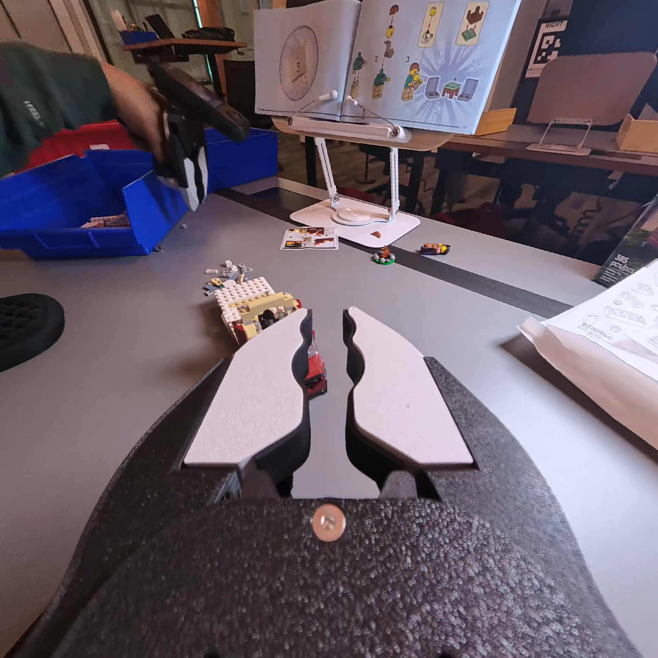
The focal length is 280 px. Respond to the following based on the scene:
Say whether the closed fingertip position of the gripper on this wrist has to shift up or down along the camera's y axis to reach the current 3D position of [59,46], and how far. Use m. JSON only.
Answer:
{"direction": "up", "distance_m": 4.829}

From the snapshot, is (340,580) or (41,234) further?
(41,234)

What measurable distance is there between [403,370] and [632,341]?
28.2cm

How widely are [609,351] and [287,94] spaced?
1.774 feet

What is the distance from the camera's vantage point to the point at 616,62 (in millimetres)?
984

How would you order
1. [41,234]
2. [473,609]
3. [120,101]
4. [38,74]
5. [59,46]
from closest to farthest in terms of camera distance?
[473,609] < [38,74] < [120,101] < [41,234] < [59,46]

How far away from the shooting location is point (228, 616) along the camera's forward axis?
0.130 ft

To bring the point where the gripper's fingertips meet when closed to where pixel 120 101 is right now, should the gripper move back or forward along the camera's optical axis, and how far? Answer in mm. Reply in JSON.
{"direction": "forward", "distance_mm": 209}

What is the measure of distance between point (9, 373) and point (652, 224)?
0.71 metres

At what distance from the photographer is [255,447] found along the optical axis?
66 millimetres

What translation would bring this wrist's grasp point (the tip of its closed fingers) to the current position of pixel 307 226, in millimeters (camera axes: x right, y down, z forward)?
(-40, -189, 384)

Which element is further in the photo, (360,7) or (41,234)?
(41,234)

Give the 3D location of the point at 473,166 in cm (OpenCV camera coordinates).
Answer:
(77.6, -87.2, 148.0)

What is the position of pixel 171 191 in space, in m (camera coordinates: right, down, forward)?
(-0.293, -0.256, 0.515)

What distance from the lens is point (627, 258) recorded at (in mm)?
347

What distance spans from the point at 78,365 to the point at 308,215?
1.453 feet

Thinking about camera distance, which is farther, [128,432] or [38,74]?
[38,74]

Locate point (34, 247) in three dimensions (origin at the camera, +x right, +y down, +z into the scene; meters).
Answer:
(-0.445, -0.123, 0.417)

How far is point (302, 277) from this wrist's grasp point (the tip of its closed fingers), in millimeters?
266

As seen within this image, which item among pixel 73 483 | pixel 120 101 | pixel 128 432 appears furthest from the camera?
pixel 120 101

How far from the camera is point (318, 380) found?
235 millimetres

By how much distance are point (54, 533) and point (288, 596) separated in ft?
0.77

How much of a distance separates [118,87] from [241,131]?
149mm

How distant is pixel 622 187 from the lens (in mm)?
1114

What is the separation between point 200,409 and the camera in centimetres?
7.6

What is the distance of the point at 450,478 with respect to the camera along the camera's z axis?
0.198 ft

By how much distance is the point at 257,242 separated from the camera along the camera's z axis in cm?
48.3
